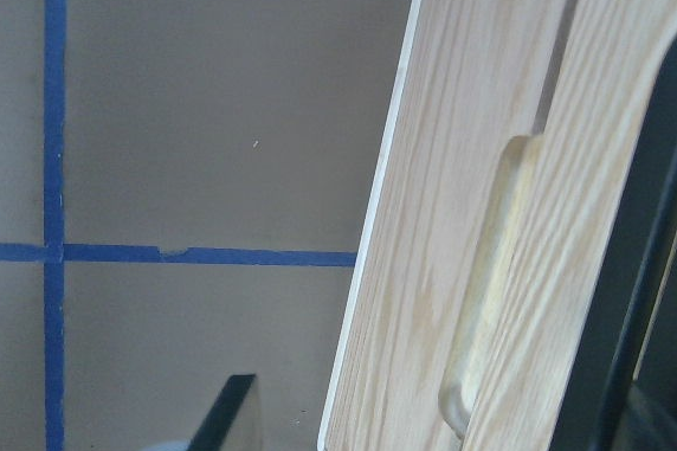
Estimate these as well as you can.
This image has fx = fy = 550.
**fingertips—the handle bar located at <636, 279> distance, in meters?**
Something like 0.07 meters.

